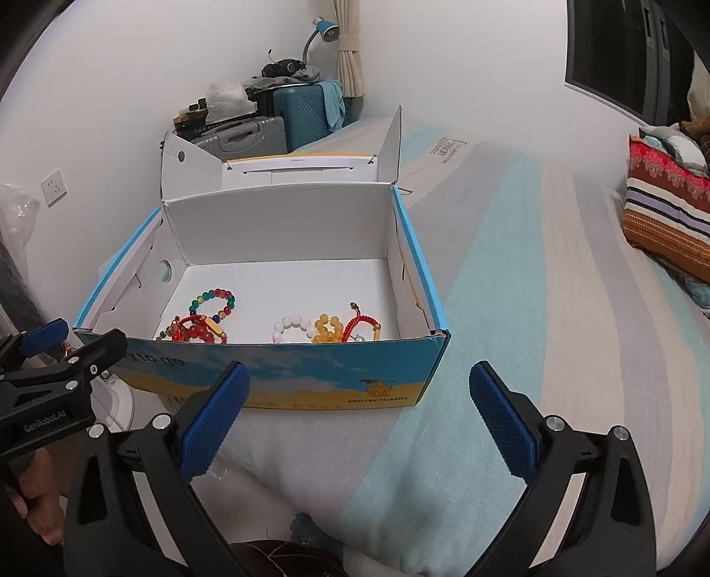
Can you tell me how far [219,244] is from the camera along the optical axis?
0.364 metres

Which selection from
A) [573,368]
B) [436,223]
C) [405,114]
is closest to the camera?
[573,368]

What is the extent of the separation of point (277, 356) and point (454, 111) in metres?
1.289

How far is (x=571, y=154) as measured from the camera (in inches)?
32.34

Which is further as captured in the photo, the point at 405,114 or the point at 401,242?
the point at 405,114

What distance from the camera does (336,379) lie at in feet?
0.629

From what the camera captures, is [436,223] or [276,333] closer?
[276,333]

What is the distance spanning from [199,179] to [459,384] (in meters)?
0.528

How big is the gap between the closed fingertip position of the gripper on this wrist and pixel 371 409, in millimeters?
136

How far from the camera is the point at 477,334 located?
0.304 meters

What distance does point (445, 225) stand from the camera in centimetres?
50.0

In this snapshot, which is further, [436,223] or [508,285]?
[436,223]

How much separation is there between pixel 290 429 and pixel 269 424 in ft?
0.072

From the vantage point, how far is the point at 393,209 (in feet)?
1.046

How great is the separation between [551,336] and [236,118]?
109.2 centimetres

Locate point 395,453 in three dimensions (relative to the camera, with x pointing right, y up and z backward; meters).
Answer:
(0.029, -0.146, -0.211)

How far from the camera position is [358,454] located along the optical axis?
0.210 meters

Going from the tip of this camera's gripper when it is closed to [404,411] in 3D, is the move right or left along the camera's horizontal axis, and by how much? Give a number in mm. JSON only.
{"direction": "right", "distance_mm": 38}

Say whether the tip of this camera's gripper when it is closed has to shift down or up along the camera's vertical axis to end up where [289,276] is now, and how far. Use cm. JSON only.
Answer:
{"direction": "up", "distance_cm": 5.5}

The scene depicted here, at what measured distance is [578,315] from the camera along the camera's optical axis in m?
0.321

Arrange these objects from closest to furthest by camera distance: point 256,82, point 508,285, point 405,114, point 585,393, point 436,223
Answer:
point 585,393 < point 508,285 < point 436,223 < point 256,82 < point 405,114

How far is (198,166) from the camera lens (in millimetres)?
399

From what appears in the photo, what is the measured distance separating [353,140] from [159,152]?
0.754m

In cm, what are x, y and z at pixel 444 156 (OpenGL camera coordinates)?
(29.2, 47.1, -86.2)

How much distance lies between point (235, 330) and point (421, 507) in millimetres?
274

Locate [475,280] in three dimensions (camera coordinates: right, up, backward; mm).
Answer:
(164, 12, -375)

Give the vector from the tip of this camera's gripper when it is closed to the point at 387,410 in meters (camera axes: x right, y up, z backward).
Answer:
(0.022, -0.079, -0.112)
